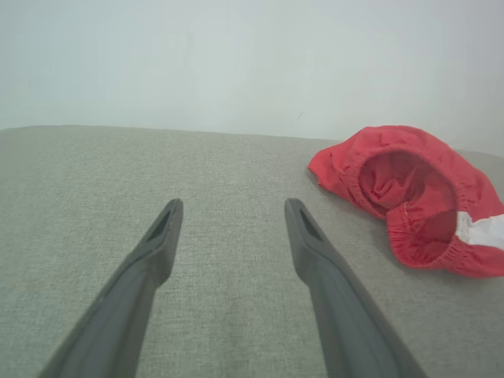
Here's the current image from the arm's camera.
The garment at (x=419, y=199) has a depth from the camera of 22 cm.
